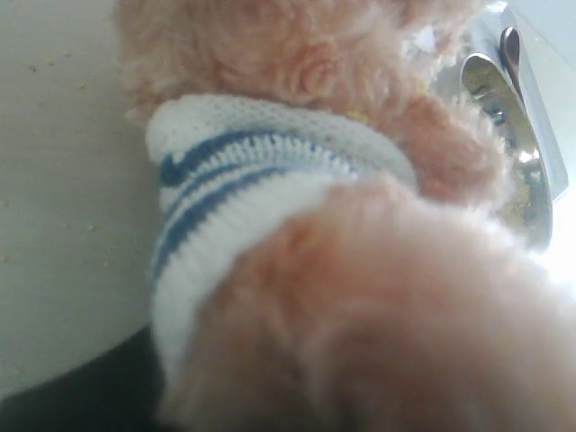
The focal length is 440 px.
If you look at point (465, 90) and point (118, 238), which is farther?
point (465, 90)

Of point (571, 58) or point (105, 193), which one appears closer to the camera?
point (105, 193)

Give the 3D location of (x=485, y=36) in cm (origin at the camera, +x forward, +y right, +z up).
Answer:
(50.1, 22.3, 17.9)

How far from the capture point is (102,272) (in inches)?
6.20

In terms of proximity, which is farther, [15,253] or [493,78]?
[493,78]

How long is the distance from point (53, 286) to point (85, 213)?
27 mm

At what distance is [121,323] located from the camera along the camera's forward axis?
0.516 ft

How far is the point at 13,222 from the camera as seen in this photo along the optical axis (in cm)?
14.3

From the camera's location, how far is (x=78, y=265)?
0.501ft

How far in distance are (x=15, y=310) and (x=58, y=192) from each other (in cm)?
4.1

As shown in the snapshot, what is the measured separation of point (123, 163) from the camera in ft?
0.568

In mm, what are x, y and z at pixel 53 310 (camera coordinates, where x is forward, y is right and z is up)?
(144, -75, -37)

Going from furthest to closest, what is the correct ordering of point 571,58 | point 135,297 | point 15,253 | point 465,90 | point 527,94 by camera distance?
point 571,58 → point 527,94 → point 465,90 → point 135,297 → point 15,253

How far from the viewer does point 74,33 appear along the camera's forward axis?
0.173 metres

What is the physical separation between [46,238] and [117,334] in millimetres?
40

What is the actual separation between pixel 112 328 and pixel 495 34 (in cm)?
54.0

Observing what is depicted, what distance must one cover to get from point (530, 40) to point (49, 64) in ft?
2.164

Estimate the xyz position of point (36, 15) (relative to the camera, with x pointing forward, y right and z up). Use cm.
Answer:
(16.4, -9.2, 6.6)

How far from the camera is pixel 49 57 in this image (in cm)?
16.4

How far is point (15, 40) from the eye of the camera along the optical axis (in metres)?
0.157

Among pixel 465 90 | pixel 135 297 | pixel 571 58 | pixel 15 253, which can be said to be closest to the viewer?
pixel 15 253

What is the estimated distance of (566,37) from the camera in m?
0.747

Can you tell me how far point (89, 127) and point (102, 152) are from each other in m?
0.010
